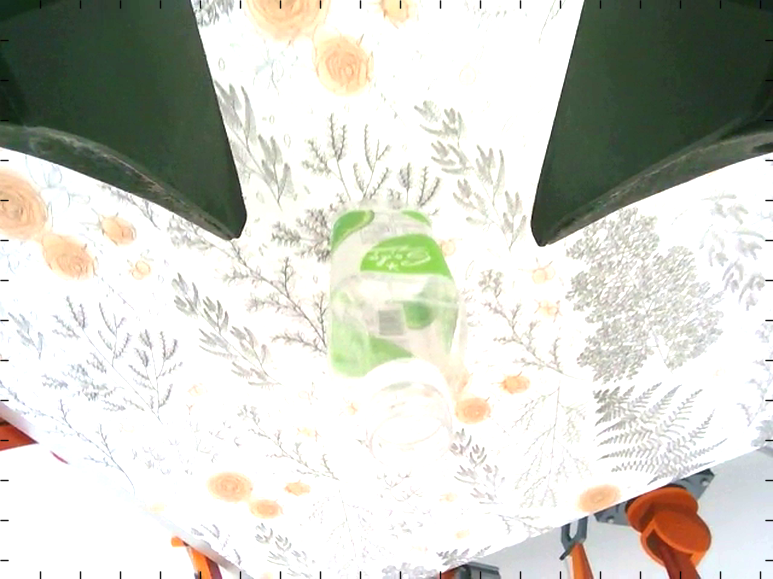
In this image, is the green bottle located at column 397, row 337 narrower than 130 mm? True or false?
True.
